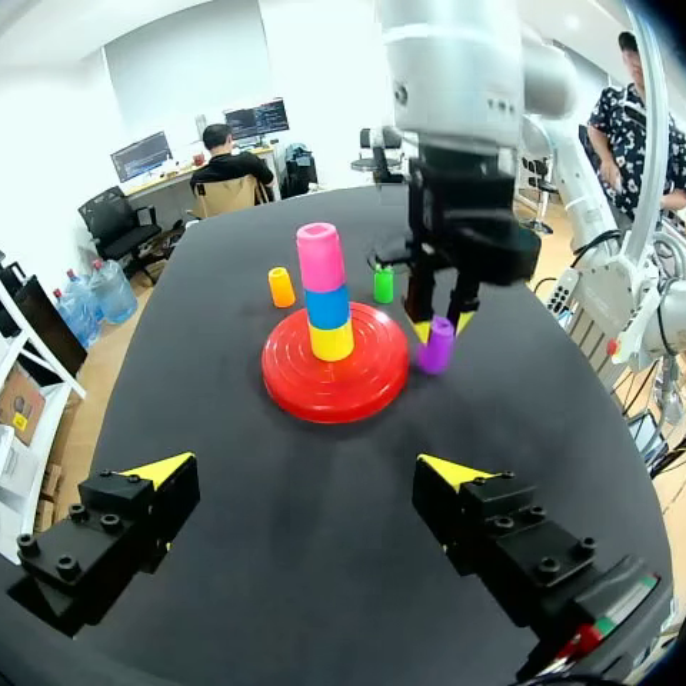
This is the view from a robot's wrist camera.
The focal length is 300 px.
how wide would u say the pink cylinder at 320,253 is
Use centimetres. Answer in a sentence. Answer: The pink cylinder at 320,253 measures 3.7 cm across.
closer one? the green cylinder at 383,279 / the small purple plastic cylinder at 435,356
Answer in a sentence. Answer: In this photo, of the green cylinder at 383,279 and the small purple plastic cylinder at 435,356, the one closer to the camera is the small purple plastic cylinder.
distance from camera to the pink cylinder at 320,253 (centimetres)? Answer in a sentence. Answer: The photo places the pink cylinder at 320,253 at a depth of 24.3 cm.
